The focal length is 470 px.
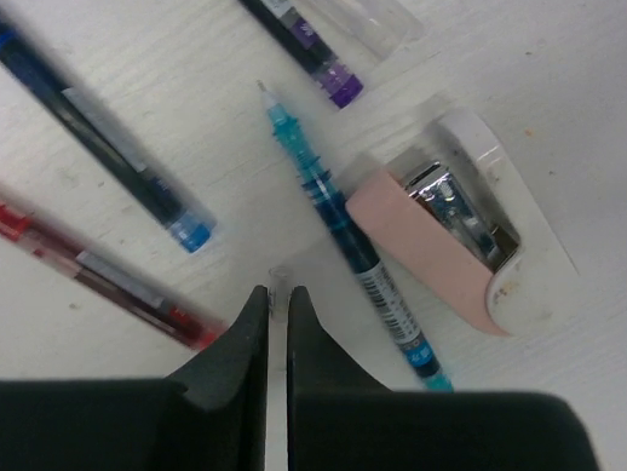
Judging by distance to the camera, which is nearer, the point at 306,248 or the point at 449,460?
the point at 449,460

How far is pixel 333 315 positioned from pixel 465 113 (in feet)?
0.252

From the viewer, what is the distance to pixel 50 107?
0.130 m

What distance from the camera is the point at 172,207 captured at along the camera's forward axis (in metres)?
0.142

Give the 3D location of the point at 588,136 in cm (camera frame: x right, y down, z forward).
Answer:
(8.3, -3.0, 14.3)

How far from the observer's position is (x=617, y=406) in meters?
0.176

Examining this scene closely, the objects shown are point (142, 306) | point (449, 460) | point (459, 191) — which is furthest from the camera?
point (142, 306)

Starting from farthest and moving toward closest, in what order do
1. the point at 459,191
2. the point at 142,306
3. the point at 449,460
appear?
the point at 142,306
the point at 459,191
the point at 449,460

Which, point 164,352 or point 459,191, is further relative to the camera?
point 164,352

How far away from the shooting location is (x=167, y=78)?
5.31 inches

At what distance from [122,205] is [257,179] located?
0.043 metres

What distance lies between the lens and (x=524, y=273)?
0.422ft

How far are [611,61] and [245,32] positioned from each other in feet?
0.344

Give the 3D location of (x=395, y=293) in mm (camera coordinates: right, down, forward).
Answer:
(27, 19, 154)

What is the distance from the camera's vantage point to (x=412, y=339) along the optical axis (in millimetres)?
157

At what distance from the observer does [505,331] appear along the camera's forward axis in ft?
0.443

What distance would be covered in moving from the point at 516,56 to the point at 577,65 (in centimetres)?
1.8

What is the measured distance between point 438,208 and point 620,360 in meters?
0.101

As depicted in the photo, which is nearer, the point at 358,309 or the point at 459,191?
the point at 459,191

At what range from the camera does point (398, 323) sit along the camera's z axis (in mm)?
156

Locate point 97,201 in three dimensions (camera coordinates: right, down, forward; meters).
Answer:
(-0.068, -0.011, 0.146)

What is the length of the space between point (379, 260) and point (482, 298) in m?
0.033

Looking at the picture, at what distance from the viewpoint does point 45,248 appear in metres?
0.144
